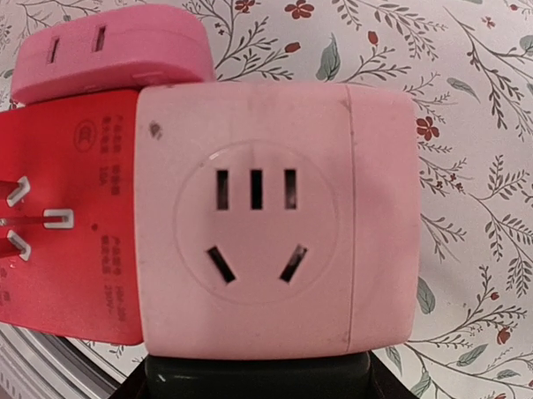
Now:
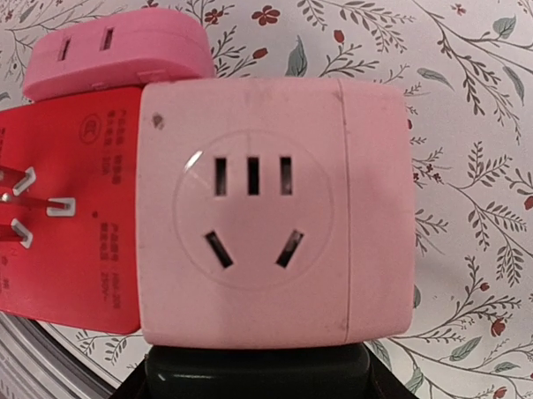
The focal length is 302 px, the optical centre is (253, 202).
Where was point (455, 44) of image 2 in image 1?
[484, 57]
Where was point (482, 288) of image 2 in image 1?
[492, 297]
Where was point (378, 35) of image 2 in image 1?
[411, 41]
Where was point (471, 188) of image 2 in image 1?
[490, 200]
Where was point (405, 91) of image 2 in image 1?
[434, 99]
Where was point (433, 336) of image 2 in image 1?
[444, 341]
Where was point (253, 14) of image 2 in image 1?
[286, 6]
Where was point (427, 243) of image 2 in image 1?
[445, 251]
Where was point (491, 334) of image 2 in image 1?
[497, 342]
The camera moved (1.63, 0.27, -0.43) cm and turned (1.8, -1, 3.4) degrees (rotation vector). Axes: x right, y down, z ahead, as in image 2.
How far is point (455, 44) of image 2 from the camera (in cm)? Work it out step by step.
Same point in image 1: (484, 57)
Lens distortion: too large to triangulate
Depth ≈ 14.2 cm
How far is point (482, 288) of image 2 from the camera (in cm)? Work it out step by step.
Same point in image 1: (492, 297)
Lens distortion: too large to triangulate
Depth ≈ 13.7 cm
